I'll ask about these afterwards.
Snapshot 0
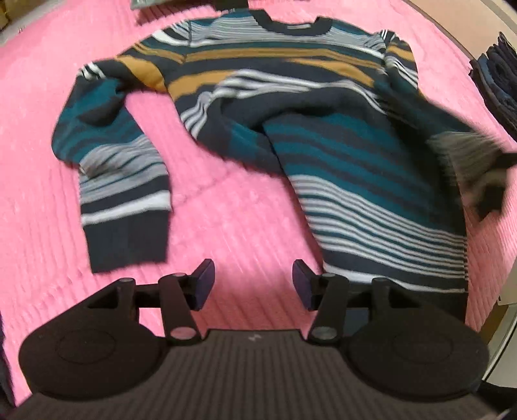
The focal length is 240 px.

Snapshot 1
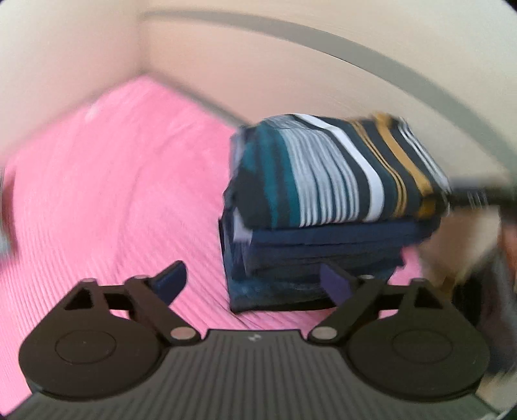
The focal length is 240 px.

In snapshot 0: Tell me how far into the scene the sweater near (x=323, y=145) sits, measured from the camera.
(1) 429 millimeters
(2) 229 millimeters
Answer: 2
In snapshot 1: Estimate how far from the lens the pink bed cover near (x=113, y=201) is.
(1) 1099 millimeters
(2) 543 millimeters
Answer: 2
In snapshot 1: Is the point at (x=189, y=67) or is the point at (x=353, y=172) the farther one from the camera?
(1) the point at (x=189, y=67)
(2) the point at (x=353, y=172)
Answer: 1
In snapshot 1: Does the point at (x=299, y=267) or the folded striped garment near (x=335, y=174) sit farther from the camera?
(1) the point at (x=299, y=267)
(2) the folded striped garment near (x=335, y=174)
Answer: 1
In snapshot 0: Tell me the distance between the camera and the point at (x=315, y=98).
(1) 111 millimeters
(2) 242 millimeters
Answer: 2
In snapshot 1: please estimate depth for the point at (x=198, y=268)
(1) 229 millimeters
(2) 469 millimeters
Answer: 2
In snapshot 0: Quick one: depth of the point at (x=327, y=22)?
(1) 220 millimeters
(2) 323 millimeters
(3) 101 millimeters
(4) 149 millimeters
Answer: 2
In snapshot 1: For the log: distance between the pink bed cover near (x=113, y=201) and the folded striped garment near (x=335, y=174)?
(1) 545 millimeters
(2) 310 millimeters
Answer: 1
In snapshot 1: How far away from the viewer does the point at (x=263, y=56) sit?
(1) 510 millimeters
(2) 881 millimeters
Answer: 1
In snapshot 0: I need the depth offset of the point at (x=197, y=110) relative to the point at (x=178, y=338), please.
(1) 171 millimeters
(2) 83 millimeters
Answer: 1
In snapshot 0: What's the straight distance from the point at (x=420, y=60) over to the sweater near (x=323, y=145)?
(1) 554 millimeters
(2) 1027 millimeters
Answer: 1
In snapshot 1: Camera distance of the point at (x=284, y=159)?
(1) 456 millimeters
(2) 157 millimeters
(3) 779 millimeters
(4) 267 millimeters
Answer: 4
